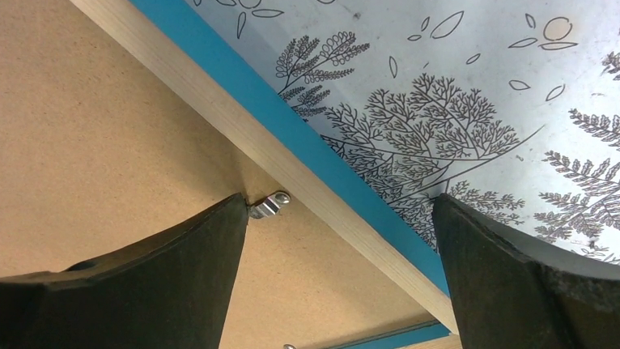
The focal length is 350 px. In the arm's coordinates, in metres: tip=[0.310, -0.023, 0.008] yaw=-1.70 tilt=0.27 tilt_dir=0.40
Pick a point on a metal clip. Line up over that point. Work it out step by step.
Metal clip: pixel (265, 209)
Spot straight below the gripper: (338, 201)
Gap right in the image ≈ -0.032 m
Gap up in the image ≈ -0.005 m
Image right, in the arm's axes = (cos(yaw), sin(yaw)) = (cos(-1.70), sin(-1.70)) = (-0.129, -0.992)
Image up, in the arm's axes = (-sin(yaw), cos(yaw)) = (0.992, -0.129)
Move = gap right * image right + gap up * image up = -0.032 * (-0.129, -0.992) + (-0.005) * (0.992, -0.129) = (-0.001, 0.032) m
New position = tip + move = (0.310, -0.023) + (-0.001, 0.032) = (0.309, 0.009) m
Distance to move = sqrt((-0.001)^2 + 0.032^2) = 0.032 m
Lined up before the move (within 0.02 m)? 0.032 >= 0.02, so no
